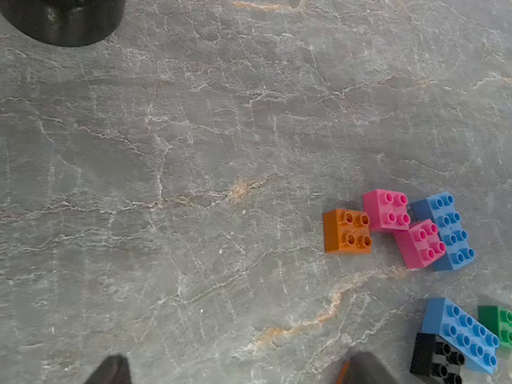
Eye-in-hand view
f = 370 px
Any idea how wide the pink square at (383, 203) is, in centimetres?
3.8
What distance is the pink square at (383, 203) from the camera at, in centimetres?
31.9
